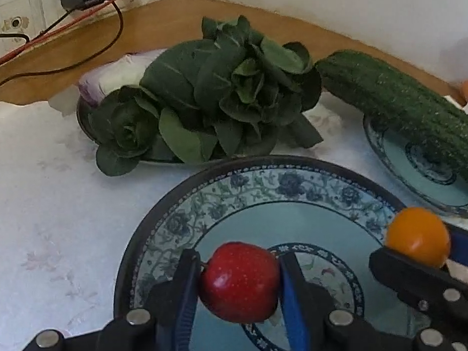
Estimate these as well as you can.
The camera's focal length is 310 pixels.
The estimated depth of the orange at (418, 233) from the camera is 12.0 centimetres.
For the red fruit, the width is 2.8 centimetres.
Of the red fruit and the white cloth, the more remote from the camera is the white cloth.
